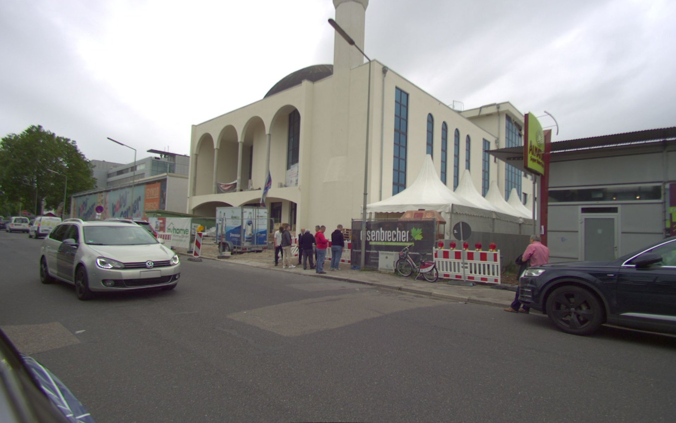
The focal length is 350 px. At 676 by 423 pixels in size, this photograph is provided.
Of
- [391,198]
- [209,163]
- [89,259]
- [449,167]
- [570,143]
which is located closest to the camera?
[89,259]

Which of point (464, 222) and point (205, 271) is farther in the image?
point (464, 222)

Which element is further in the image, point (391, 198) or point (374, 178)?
point (374, 178)

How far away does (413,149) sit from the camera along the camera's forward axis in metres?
24.7

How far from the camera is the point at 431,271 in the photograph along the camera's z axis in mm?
11291

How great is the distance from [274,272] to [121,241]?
5404 millimetres

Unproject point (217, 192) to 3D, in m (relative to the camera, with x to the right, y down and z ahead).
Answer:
(-12.66, -1.90, 38.42)

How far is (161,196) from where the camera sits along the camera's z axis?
137 feet

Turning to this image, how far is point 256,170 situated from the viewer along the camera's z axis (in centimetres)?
3187

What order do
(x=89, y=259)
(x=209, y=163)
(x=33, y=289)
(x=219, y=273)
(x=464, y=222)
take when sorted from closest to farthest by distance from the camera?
1. (x=89, y=259)
2. (x=33, y=289)
3. (x=219, y=273)
4. (x=464, y=222)
5. (x=209, y=163)

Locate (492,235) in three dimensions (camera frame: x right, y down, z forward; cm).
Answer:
(808, 126, 1782)

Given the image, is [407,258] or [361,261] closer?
[407,258]

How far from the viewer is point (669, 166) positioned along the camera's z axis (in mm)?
11800

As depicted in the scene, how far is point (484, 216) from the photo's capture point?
18003mm

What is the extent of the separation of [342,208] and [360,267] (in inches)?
333

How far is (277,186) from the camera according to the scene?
95.8 feet

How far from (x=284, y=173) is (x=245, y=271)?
17.7 meters

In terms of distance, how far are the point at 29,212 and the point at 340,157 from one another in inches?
3538

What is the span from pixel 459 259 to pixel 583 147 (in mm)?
6779

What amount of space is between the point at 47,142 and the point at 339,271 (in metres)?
91.4

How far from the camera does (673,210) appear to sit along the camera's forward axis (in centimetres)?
1158

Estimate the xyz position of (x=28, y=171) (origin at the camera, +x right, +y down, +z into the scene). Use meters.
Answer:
(-62.38, -7.77, 71.99)

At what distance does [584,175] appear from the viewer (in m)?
13.3
